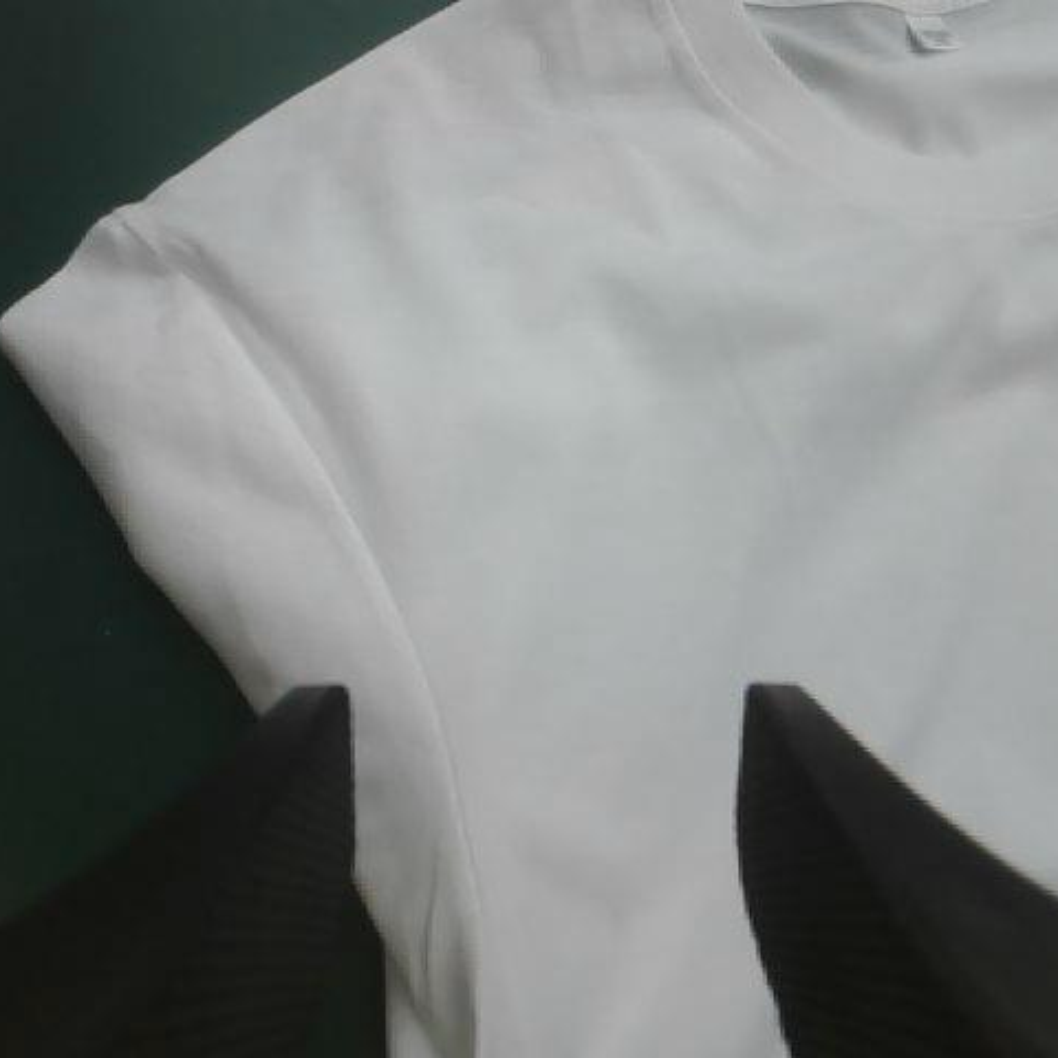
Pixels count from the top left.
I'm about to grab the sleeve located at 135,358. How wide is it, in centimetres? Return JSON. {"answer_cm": 4.5}
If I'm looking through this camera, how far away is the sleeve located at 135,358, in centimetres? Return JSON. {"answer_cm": 25.2}
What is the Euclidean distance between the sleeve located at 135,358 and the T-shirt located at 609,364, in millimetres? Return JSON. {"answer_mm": 115}
